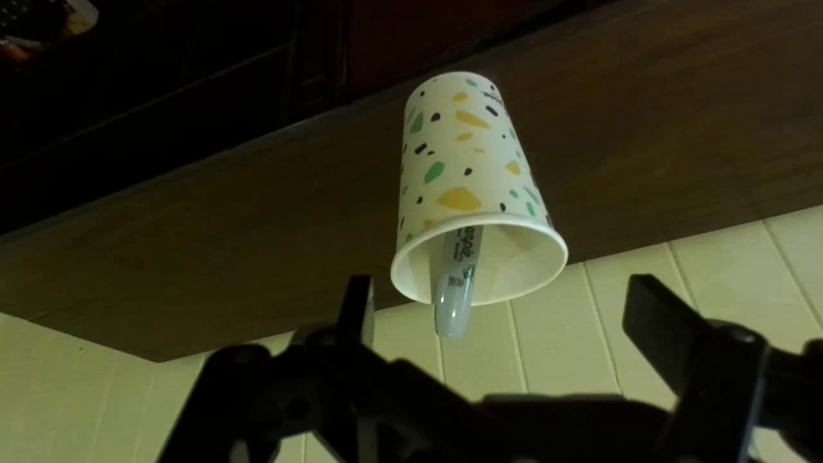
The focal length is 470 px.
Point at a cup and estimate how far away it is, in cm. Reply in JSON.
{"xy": [469, 154], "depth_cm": 22.2}
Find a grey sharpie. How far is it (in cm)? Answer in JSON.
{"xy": [453, 302], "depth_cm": 25.1}
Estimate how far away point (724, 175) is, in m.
0.366
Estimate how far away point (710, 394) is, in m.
0.089
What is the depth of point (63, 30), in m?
0.485
